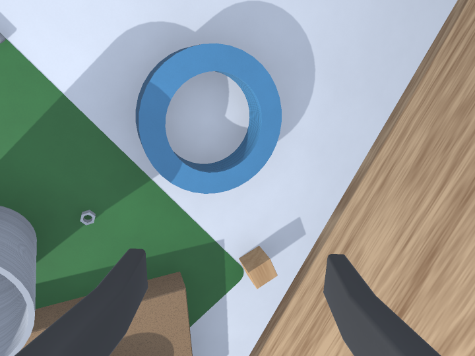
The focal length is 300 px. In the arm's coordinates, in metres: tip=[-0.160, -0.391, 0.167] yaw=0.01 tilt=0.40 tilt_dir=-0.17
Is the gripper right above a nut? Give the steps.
Nut: pixel (88, 221)
Where the gripper would land: (175, 175)
Error right in the image ≈ -0.066 m
Error up in the image ≈ -0.036 m
Image right, in the arm's axes = (cos(yaw), sin(yaw)) = (cos(0.01), sin(0.01)) = (1.000, 0.010)
Image up, in the arm's axes = (-sin(yaw), cos(yaw)) = (-0.010, 1.000)
Move = error right × image right + error up × image up = -0.066 × (1.000, 0.010) + (-0.036) × (-0.010, 1.000) = (-0.066, -0.037) m
Target = tip + move = (-0.160, -0.391) + (-0.066, -0.037) = (-0.226, -0.428) m
Length of the move = √((-0.066)² + (-0.037)²) = 0.076 m
Lined up (within 0.02 m)? 0.076 ≥ 0.02, so no
